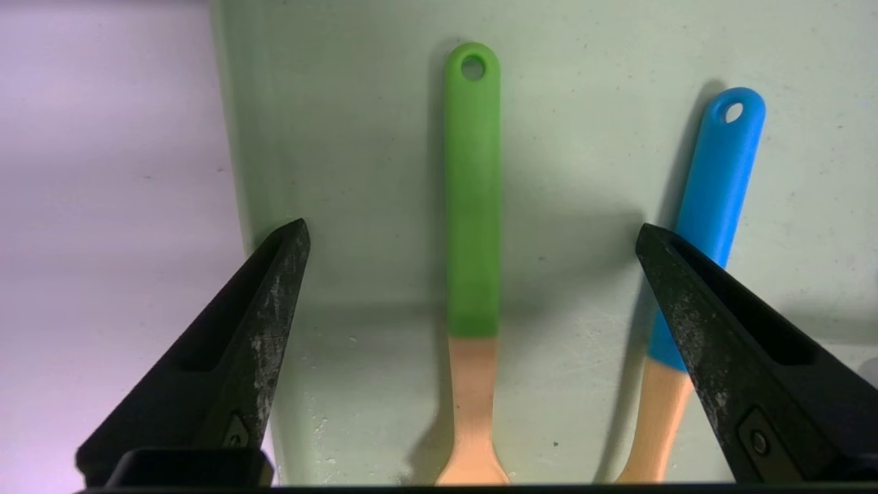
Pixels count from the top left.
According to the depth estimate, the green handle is 11.2cm from the camera.
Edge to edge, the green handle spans 1.4cm.
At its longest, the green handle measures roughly 7.9cm.
